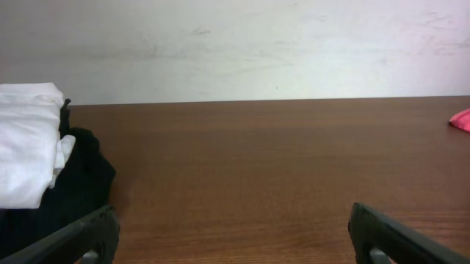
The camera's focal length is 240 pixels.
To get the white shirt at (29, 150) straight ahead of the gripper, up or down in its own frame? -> down
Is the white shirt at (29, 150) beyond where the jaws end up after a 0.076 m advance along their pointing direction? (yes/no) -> yes
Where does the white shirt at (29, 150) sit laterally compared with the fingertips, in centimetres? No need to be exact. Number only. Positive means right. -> -23
